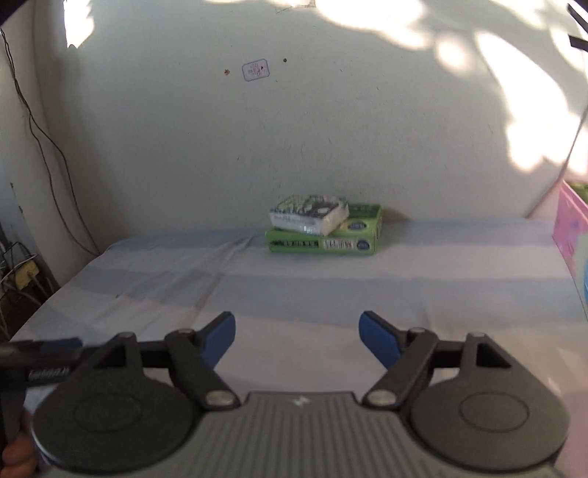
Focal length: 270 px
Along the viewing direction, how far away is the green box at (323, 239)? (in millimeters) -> 282
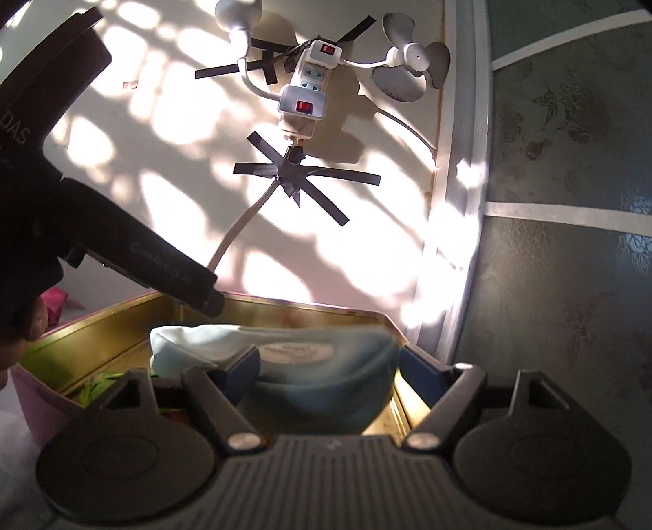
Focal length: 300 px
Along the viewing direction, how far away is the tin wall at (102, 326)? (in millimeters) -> 230
